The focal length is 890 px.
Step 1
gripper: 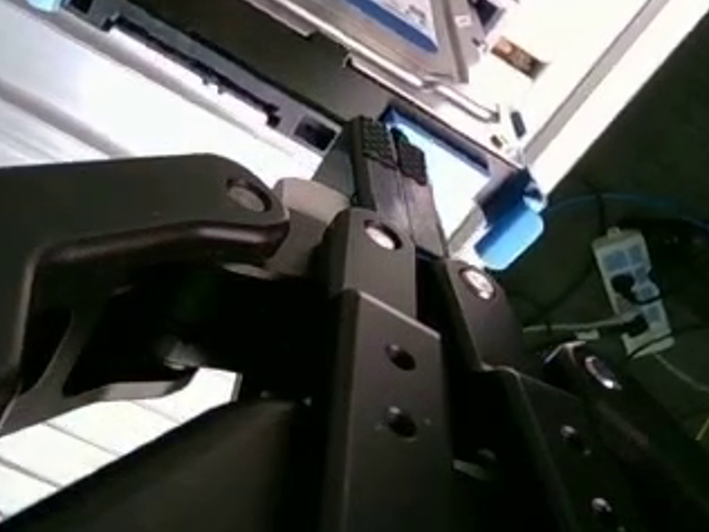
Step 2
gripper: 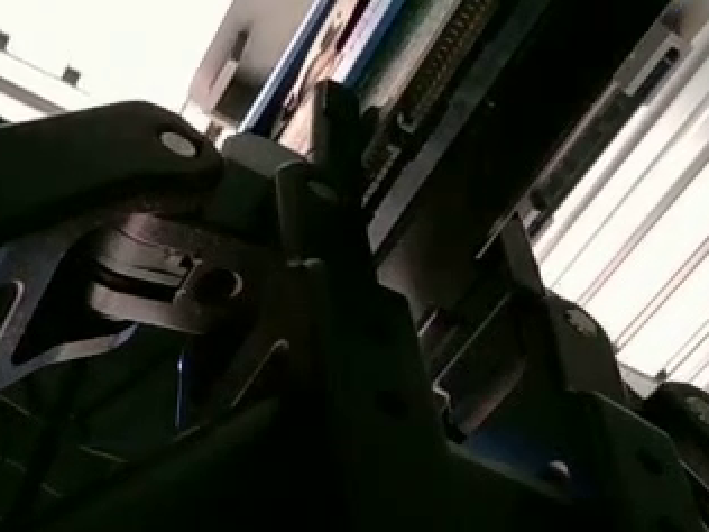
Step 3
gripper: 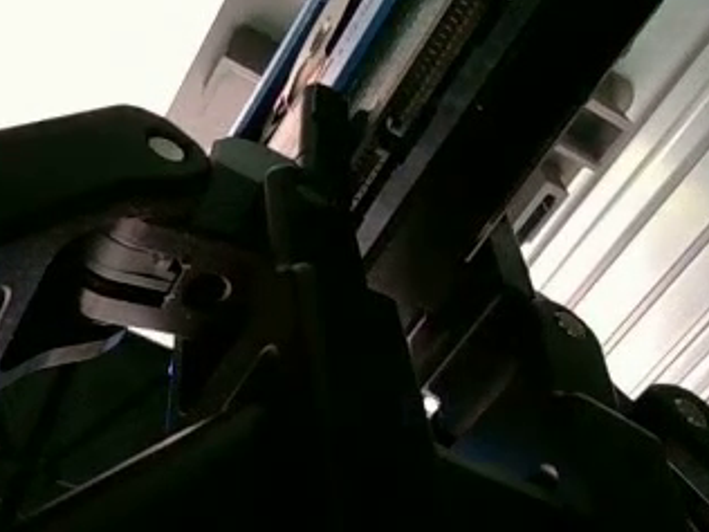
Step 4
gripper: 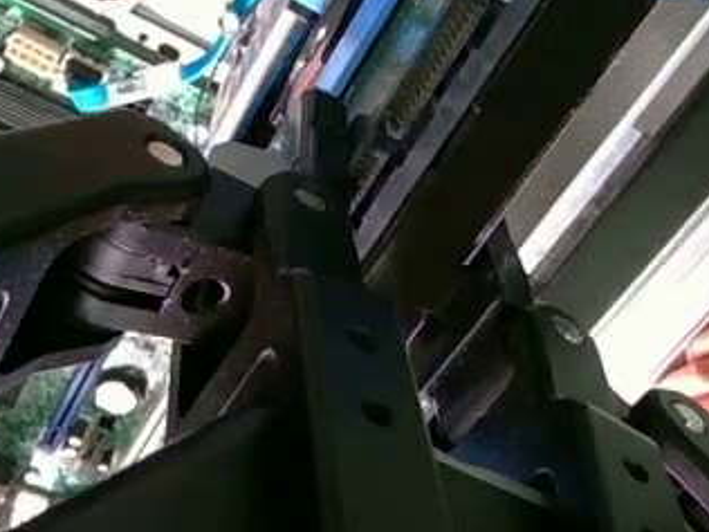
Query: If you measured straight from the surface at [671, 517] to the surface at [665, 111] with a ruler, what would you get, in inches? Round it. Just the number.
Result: 5
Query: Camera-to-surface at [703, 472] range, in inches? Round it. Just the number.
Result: 5
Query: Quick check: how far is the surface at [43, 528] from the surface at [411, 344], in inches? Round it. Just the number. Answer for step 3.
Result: 3
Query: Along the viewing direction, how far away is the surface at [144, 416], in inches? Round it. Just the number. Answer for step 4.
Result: 17
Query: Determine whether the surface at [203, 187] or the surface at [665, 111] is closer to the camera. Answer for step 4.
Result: surface at [203, 187]
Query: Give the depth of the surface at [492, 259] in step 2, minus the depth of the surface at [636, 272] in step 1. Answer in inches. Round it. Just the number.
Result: -48
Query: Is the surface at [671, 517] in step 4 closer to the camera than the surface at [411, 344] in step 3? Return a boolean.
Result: True
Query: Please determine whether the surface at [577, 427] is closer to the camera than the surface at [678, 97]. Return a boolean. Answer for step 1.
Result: True
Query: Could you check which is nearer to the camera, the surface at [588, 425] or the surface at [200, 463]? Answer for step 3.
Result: surface at [200, 463]
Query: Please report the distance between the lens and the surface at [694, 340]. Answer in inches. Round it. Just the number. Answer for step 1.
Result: 56
